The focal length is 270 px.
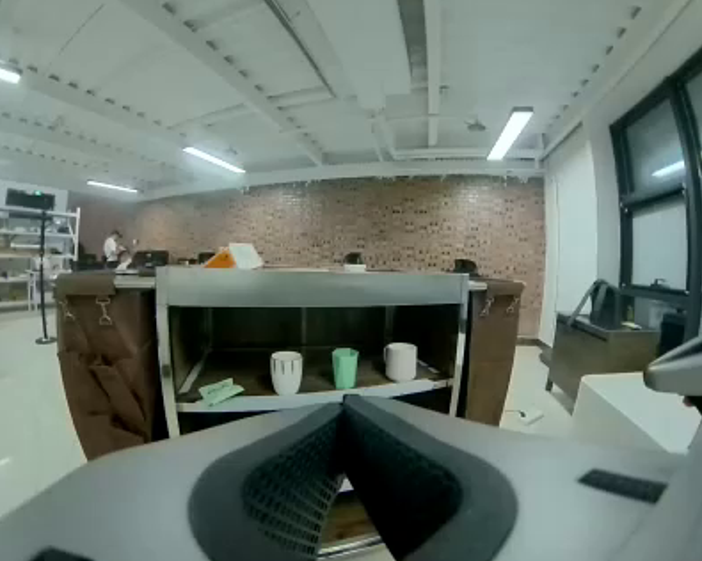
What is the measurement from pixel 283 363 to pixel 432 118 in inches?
119.99

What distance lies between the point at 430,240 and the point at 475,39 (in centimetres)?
272.5

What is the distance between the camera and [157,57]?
5.378ft

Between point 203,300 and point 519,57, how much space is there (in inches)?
115.18

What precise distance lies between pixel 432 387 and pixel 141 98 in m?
3.833

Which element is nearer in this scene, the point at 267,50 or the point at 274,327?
the point at 274,327

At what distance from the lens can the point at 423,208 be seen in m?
3.983

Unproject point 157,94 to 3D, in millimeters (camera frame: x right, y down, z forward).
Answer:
(-2146, -2075, 2200)

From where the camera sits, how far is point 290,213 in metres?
4.416

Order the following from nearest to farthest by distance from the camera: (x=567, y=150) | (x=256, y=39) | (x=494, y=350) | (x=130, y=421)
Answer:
(x=130, y=421) → (x=494, y=350) → (x=256, y=39) → (x=567, y=150)

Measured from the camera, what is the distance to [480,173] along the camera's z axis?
369.7 cm

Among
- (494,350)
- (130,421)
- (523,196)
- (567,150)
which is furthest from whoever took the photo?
(523,196)

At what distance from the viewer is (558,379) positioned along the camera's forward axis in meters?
1.937

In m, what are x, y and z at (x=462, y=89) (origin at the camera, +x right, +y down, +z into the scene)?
(1.175, -1.966, 2.310)

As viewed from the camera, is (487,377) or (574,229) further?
(574,229)

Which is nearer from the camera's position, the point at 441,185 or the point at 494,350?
the point at 494,350

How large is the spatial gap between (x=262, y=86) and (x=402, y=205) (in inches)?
101.44

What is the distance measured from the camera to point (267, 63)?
1.974 meters

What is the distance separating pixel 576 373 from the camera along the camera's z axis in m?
1.693

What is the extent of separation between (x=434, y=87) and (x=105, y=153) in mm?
5077

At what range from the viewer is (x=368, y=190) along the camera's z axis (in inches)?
163.16

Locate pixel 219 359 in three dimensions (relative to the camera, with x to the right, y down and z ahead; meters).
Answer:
(-0.424, 0.259, 0.797)

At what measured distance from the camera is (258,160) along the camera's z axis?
14.158ft
